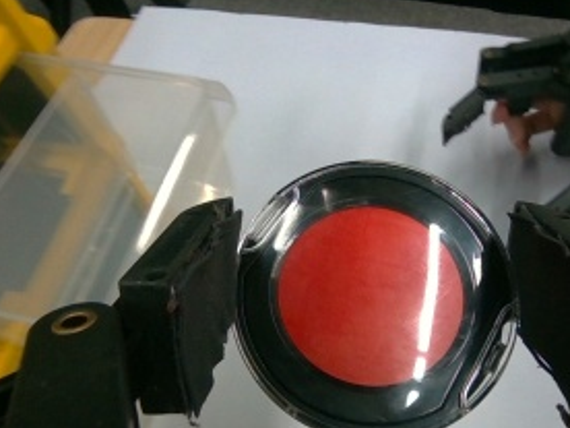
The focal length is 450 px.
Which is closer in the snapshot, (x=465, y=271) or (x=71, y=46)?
(x=465, y=271)

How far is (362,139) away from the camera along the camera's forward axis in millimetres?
426

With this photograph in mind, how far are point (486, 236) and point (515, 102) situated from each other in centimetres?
27.2

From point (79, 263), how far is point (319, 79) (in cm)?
31.2

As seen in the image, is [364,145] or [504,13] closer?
[364,145]

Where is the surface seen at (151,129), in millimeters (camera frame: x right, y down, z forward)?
(-70, -45, 248)

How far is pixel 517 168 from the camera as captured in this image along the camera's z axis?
38.8 cm

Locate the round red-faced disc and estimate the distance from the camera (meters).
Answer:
[374, 298], 0.083 meters

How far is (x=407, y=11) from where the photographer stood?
146.1 centimetres

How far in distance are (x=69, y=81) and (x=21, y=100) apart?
0.05 meters

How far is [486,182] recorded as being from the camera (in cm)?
38.5

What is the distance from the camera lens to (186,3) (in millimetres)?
1594

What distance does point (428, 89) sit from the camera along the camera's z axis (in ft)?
1.47

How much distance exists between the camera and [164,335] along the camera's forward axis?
0.07 meters

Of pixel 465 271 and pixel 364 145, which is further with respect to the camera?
pixel 364 145

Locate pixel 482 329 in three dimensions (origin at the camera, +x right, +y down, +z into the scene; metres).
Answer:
(0.037, 0.022, 0.080)

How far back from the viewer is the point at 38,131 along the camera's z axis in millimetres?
204
